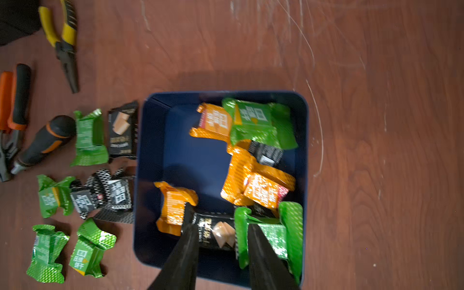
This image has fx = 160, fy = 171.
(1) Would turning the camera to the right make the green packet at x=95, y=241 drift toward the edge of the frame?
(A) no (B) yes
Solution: (B)
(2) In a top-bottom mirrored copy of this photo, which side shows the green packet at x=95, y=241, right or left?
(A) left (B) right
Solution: (A)
